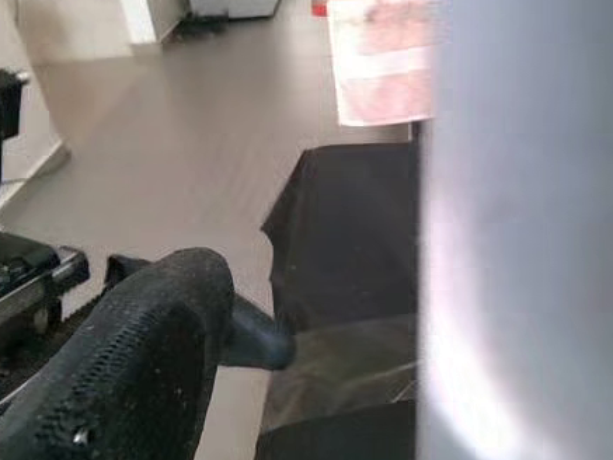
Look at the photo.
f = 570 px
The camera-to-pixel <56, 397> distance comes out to 2.6 inches.
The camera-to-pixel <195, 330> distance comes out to 3.2 inches.
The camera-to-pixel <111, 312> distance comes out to 3.0 inches.
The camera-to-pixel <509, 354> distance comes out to 2.5 inches.
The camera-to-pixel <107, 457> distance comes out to 2.6 inches.
